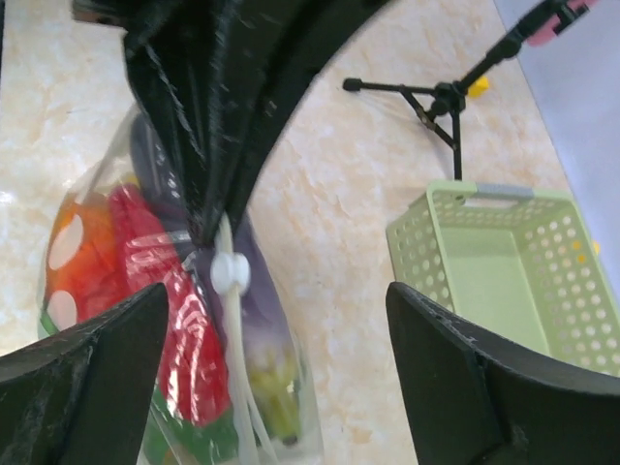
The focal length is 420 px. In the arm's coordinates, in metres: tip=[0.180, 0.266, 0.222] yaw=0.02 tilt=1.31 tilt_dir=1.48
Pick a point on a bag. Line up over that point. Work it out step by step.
Bag: pixel (232, 411)
Spot straight below the gripper: (247, 313)
Offset right in the picture ≈ -0.005 m
Offset up in the picture ≈ -0.039 m
Picture right, in the arm's axes = (cos(yaw), sin(yaw)) = (cos(0.02), sin(0.02)) = (1.000, 0.020)
Picture up, in the arm's axes = (-sin(yaw), cos(yaw)) = (-0.020, 1.000)
Move = offset right × picture right + offset up × picture up = -0.005 × (1.000, 0.020) + (-0.039) × (-0.020, 1.000) = (-0.004, -0.039) m
Goal = tip + move = (0.180, 0.266) + (-0.004, -0.039) = (0.176, 0.227) m
Length of the move = √((-0.004)² + (-0.039)²) = 0.039 m
Lined up before moving (within 0.02 m)? 0.039 ≥ 0.02, so no
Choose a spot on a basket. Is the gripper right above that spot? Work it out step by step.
Basket: pixel (492, 252)
Spot straight below the gripper: (247, 313)
Offset right in the picture ≈ 0.351 m
Offset up in the picture ≈ 0.140 m
Picture right, in the arm's axes = (cos(yaw), sin(yaw)) = (cos(0.02), sin(0.02)) = (1.000, 0.020)
Picture up, in the arm's axes = (-sin(yaw), cos(yaw)) = (-0.020, 1.000)
Move = offset right × picture right + offset up × picture up = 0.351 × (1.000, 0.020) + 0.140 × (-0.020, 1.000) = (0.348, 0.147) m
Goal = tip + move = (0.180, 0.266) + (0.348, 0.147) = (0.528, 0.413) m
Length of the move = √(0.348² + 0.147²) = 0.378 m
Lined up (within 0.02 m)? 0.378 ≥ 0.02, so no
